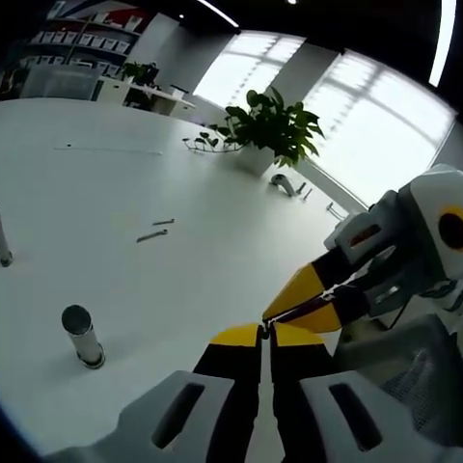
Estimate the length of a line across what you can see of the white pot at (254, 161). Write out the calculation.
True size ≈ 12.7 cm
Edge pixels: (240, 151), (269, 166)
Size in the image = √((269 − 240)² + (166 − 151)²) = 33 px
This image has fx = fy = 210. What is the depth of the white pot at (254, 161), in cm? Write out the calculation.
Distance from the camera = focal length × true size ÷ size in the image = 210 × 12.7 ÷ 33 = 80.8 cm
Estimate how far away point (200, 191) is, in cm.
41.9
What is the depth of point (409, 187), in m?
0.104
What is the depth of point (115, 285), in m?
0.158
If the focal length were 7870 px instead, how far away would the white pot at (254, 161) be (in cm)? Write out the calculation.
Distance from the camera = focal length × true size ÷ size in the image = 7870 × 12.7 ÷ 33 = 3028.8 cm
